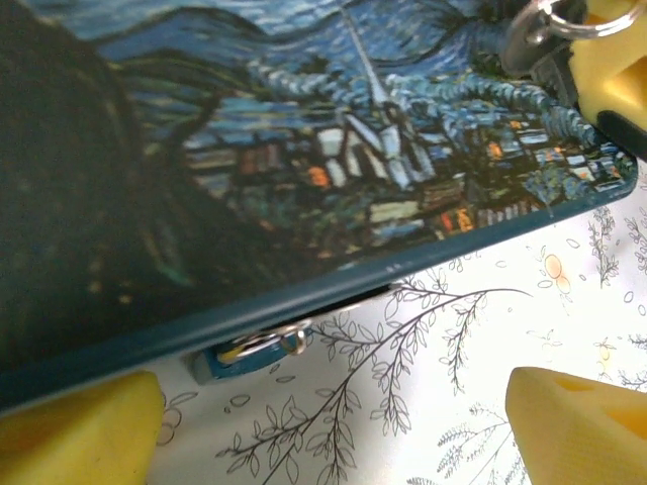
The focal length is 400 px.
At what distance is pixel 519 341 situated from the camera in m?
0.160

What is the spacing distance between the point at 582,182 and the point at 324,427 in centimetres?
9.2

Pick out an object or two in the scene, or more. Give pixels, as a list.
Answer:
- tiny teal padlock (235, 355)
- starry-night box (303, 152)

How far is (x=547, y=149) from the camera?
0.244 ft

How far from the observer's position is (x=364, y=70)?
63 millimetres

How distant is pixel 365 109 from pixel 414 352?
0.099 meters

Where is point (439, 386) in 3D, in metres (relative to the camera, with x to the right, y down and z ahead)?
(0.039, 0.050, 0.136)

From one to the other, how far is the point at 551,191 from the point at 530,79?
0.025m

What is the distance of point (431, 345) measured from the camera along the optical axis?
0.140 meters

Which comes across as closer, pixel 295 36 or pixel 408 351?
pixel 295 36

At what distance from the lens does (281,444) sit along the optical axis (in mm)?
108

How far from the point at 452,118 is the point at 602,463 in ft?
0.201

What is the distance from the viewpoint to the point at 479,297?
158 mm

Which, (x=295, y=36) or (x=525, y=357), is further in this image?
(x=525, y=357)

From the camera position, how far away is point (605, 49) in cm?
6.9

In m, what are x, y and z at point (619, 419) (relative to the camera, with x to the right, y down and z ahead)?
(0.053, 0.032, 0.071)

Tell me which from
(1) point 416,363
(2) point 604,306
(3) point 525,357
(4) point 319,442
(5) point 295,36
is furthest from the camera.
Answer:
(2) point 604,306

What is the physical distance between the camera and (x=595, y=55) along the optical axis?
2.76 inches
